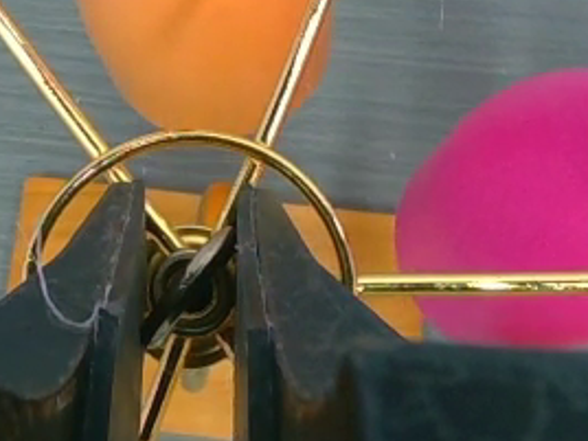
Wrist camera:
Q: So how far is the spot at pixel 391,64 from the spot at pixel 290,229 (millimetres)?
A: Around 379 mm
Q: Work out how far the spot at pixel 132,185 is from the camera's viewpoint. Report lengths in millimetres.
A: Around 145 mm
Q: Which is the more faraway one, the spot at pixel 290,229 or the spot at pixel 44,148?
A: The spot at pixel 44,148
